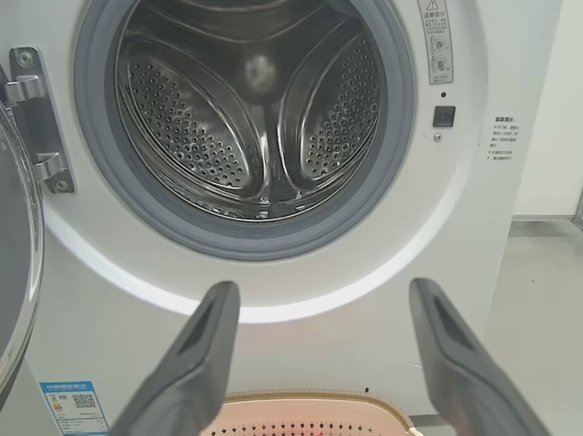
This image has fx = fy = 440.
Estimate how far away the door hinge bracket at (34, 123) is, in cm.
41.9
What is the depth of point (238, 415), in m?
0.55
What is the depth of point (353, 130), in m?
0.47
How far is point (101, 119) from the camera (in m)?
0.43
